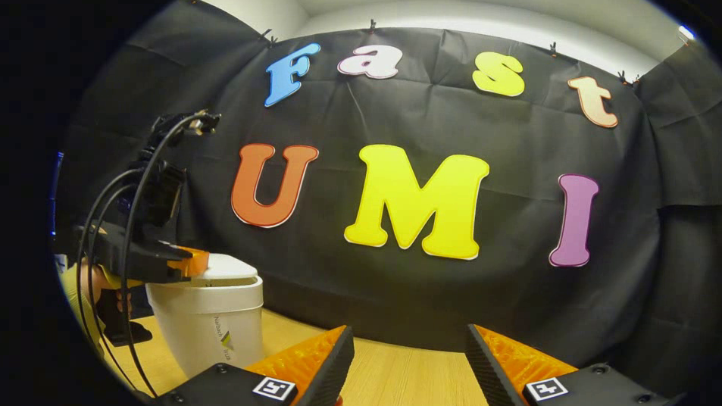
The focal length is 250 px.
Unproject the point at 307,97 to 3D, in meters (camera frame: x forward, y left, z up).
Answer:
(0.799, 0.212, 0.437)

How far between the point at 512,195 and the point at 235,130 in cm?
102.1

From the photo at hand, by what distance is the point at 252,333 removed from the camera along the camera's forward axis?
12.66 inches

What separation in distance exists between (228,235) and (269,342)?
17.46 inches

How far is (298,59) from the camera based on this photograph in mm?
869

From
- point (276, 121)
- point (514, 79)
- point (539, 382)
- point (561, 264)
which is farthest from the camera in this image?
point (276, 121)

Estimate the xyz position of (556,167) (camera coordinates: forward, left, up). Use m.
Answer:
(0.511, -0.540, 0.131)

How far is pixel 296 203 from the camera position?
72.4 centimetres

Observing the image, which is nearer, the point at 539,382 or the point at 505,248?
the point at 539,382

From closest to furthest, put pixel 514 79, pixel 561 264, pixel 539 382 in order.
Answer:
pixel 539 382 → pixel 561 264 → pixel 514 79

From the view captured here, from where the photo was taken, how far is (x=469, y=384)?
1.249ft

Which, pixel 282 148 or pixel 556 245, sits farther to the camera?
pixel 282 148

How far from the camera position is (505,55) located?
64.1cm

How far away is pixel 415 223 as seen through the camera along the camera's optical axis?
0.610m

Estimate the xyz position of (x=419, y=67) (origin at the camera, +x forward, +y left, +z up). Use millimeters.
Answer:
(721, -175, 559)

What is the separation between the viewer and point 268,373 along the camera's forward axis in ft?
0.255

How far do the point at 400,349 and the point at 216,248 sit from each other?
2.499ft

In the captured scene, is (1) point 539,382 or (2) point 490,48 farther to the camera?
(2) point 490,48

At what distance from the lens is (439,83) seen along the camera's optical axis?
0.683m

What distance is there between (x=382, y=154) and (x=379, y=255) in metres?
0.320

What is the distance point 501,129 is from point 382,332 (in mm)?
777

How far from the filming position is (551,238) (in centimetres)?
48.7

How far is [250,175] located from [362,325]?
67.2cm
